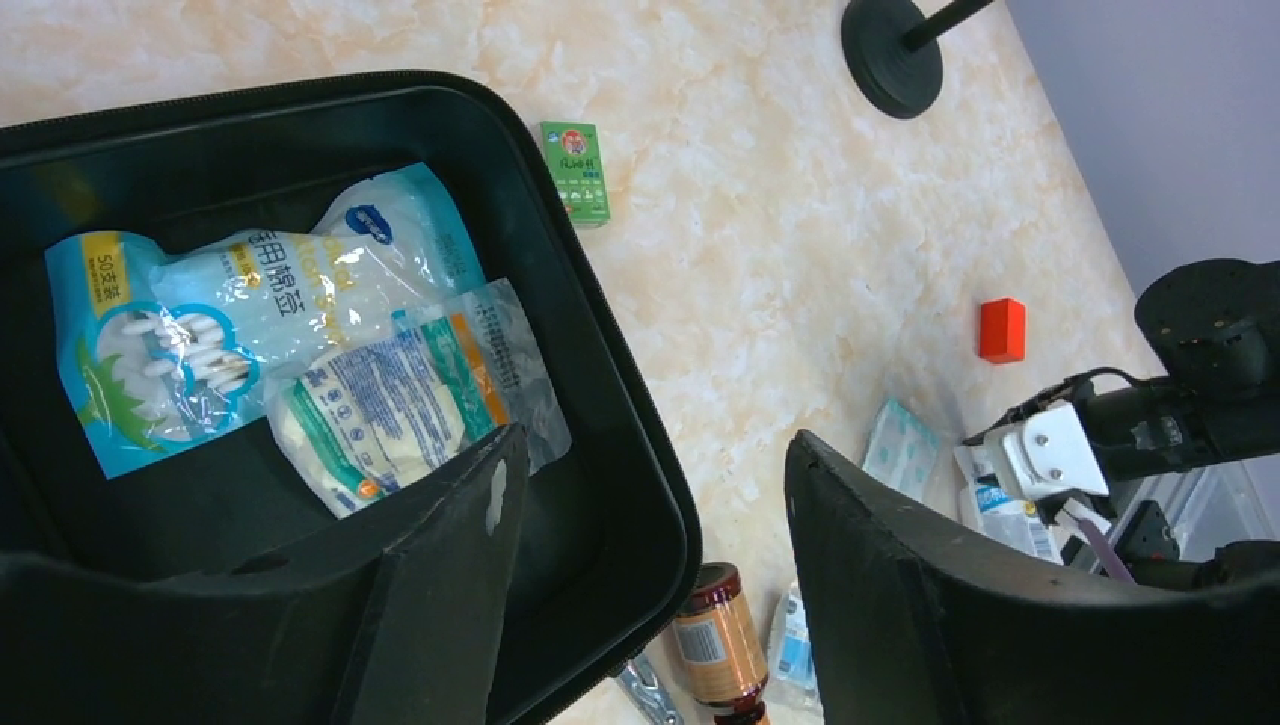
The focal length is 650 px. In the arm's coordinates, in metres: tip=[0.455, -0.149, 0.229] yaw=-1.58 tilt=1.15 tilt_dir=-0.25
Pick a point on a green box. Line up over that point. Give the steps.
Green box: pixel (571, 147)
Going straight down, the gripper lands at: (460, 482)
Error right in the image ≈ 0.045 m
Error up in the image ≈ 0.186 m
Image right, in the arm's axes = (cos(yaw), sin(yaw)) = (cos(-1.58), sin(-1.58)) = (-0.009, -1.000)
Image up, in the arm's axes = (-sin(yaw), cos(yaw)) = (1.000, -0.009)
Move = error right · image right + error up · image up = 0.045 · (-0.009, -1.000) + 0.186 · (1.000, -0.009) = (0.186, -0.047) m
Goal = tip + move = (0.455, -0.149) + (0.186, -0.047) = (0.641, -0.196) m
Distance to move = √(0.186² + (-0.047)²) = 0.192 m
Lined up already (within 0.02 m)? 0.192 ≥ 0.02, so no
